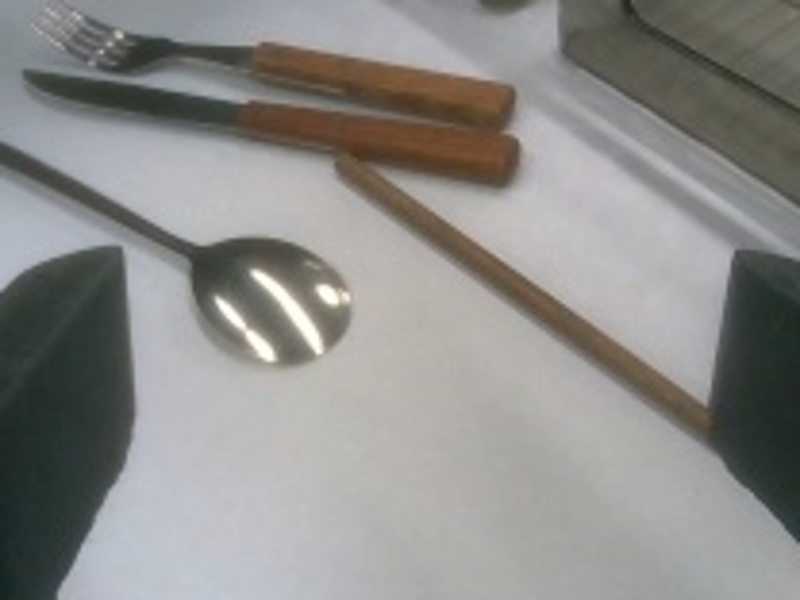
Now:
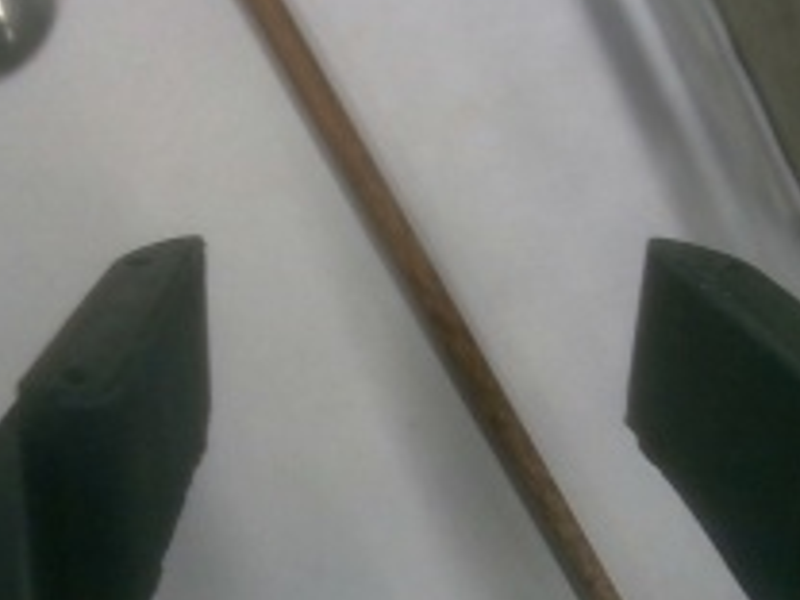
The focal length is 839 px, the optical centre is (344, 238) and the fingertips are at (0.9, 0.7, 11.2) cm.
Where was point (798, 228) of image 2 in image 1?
out of view
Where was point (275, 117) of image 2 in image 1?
[513, 324]
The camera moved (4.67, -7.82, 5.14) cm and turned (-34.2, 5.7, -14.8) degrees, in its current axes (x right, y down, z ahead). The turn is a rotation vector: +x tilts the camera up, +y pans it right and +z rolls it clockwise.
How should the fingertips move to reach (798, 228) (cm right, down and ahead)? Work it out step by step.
Same point in image 1: out of view, so can't triangulate
Depth ≈ 15.7 cm
Right of the camera = (x - centre x) · depth / focal length = (798 - 344) · 15.7 / 839 = 8.5 cm
Down from the camera = (y - centre y) · depth / focal length = (228 - 238) · 15.7 / 839 = -0.2 cm
From the fingertips = (right, down, depth) - fingertips = (8.5, -0.2, 15.7) - (0.9, 0.7, 11.2) = (7.6, -0.9, 4.5) cm
Between the fingers? no
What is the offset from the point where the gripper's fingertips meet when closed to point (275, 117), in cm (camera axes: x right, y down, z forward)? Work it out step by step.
Same point in image 1: (513, 324)
Lens distortion: small
With the camera's turn undone = (513, 324) rotated by (34.2, -5.7, 14.8) degrees = (480, -169)
Disparity in y = -169 - 117 = -286 px
Pixels from centre = -169 - 238 = -407 px
Depth = (focal length · move down - pixels from centre · move ahead) / disparity = (839 · (-7.82) - (-407) · 5.14) / (-286) = (-6560.98 - (-2091.98)) / (-286) = -4469 / (-286) = 15.6 cm
Right of the camera = (x - centre x) · depth / focal length = (275 - 344) · 15.6 / 839 = -1.3 cm
Down from the camera = (y - centre y) · depth / focal length = (117 - 238) · 15.6 / 839 = -2.2 cm
From the fingertips = (right, down, depth) - fingertips = (-1.3, -2.2, 15.6) - (0.9, 0.7, 11.2) = (-2.2, -2.9, 4.4) cm
Between the fingers? no
